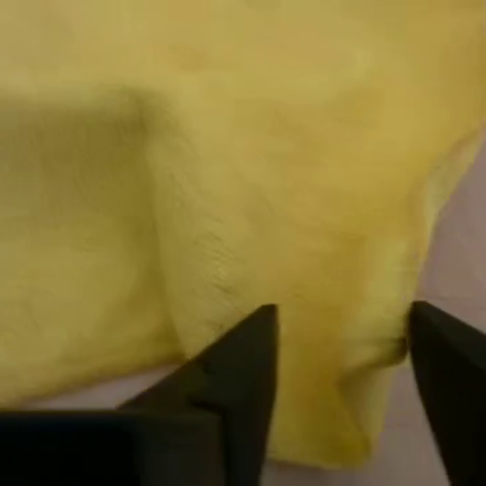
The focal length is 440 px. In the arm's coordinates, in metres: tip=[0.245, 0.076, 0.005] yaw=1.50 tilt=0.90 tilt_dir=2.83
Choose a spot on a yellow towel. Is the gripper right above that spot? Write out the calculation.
Yellow towel: at (158, 164)
Going straight down, the gripper lands at: (315, 343)
Offset right in the image ≈ -0.052 m
Offset up in the image ≈ 0.051 m
Image right, in the arm's axes = (cos(yaw), sin(yaw)) = (cos(1.50), sin(1.50)) = (0.071, 0.997)
Image up, in the arm's axes = (-sin(yaw), cos(yaw)) = (-0.997, 0.071)
Move = offset right × image right + offset up × image up = -0.052 × (0.071, 0.997) + 0.051 × (-0.997, 0.071) = (-0.055, -0.048) m
Target = tip + move = (0.245, 0.076) + (-0.055, -0.048) = (0.190, 0.028) m
Distance to move = √((-0.055)² + (-0.048)²) = 0.073 m
Lined up (within 0.02 m)? 0.073 ≥ 0.02, so no
